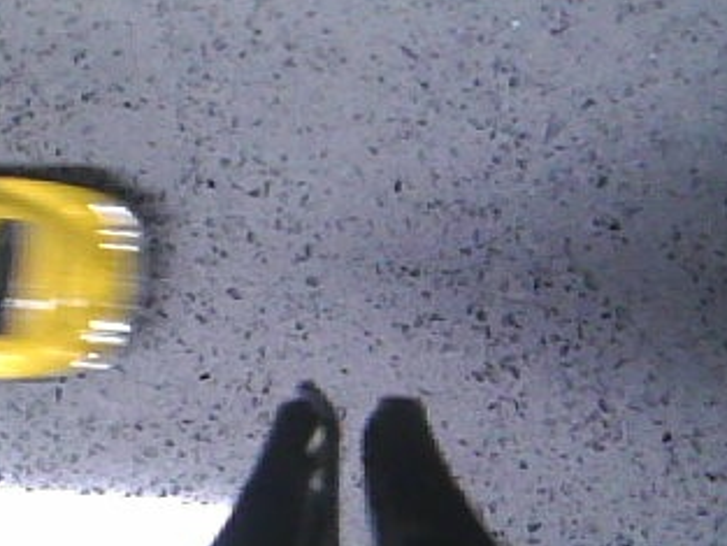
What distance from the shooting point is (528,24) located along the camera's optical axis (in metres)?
0.271

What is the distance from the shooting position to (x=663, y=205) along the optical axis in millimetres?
268

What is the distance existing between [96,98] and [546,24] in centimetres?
11.2

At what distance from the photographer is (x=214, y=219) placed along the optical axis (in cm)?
27.6

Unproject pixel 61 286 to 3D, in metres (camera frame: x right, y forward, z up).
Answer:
(-0.065, 0.243, -0.003)

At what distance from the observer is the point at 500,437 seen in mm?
269

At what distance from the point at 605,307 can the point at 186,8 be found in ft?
0.409

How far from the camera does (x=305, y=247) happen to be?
27.4 cm

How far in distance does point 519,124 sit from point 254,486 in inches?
7.42

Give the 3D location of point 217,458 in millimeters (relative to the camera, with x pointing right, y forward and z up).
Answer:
(-35, 275, -44)

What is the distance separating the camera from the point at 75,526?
277mm

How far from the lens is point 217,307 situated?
0.276 m

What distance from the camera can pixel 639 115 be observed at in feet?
0.881

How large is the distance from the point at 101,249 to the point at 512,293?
96 millimetres

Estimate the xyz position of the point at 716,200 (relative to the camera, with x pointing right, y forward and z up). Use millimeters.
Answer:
(82, 267, 17)

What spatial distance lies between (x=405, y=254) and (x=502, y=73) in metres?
0.050

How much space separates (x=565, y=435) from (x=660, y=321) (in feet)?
0.112

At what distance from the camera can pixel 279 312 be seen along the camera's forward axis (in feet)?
0.900
